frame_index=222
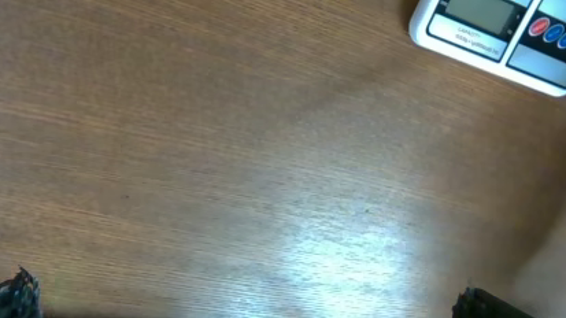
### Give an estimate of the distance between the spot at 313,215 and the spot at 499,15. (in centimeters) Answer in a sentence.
I'd say 18.4 centimeters.

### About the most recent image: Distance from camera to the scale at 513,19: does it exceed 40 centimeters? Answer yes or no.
No

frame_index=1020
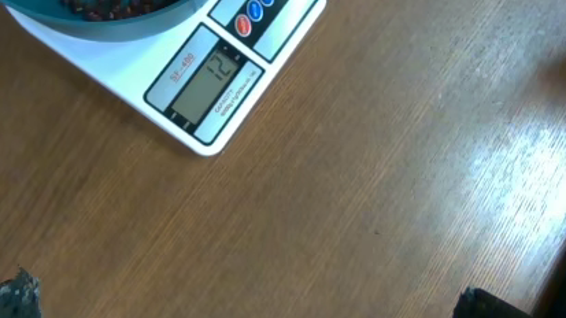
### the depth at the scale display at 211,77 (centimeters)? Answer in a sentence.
Its depth is about 30.0 centimeters.

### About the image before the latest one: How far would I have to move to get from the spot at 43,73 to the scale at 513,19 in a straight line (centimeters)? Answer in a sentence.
It comes to 29.8 centimeters.

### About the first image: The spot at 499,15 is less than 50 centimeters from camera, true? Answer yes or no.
Yes

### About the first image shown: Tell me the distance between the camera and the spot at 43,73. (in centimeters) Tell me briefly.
Estimated at 23.5 centimeters.

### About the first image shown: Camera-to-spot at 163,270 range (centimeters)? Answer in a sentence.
The spot at 163,270 sits about 30.0 centimeters away.

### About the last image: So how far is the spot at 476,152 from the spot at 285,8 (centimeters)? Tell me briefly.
Roughly 17.8 centimeters in a straight line.

